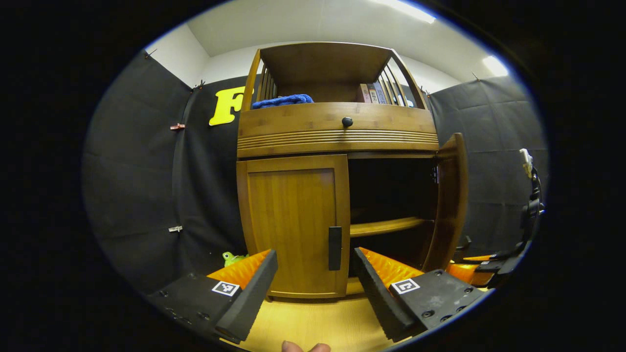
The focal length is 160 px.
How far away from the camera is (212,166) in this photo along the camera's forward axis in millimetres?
828

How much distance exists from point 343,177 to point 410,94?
3.766 feet

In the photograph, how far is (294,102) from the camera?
0.426 m

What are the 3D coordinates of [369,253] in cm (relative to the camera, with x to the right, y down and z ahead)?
(5.4, 8.2, 12.7)

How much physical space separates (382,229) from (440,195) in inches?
8.04

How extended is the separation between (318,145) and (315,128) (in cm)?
5.3

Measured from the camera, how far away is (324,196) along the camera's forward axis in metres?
0.382

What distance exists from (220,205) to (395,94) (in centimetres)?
118.5

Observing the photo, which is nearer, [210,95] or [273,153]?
[273,153]

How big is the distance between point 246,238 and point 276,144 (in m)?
0.307

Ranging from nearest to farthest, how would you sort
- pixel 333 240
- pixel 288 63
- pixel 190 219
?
pixel 333 240 → pixel 288 63 → pixel 190 219

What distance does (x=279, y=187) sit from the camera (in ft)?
1.270

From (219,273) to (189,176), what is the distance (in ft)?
3.483

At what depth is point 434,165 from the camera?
0.365 m

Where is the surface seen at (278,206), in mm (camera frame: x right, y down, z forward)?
(-87, 79, 388)

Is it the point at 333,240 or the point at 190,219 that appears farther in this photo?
the point at 190,219

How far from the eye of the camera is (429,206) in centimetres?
38.7

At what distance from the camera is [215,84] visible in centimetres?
82.0

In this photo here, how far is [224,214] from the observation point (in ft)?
2.783

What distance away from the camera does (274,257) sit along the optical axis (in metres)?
0.138

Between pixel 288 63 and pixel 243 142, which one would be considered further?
pixel 288 63

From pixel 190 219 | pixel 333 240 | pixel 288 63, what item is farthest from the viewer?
pixel 190 219

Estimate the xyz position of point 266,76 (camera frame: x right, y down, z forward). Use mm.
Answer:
(-220, -558, 576)
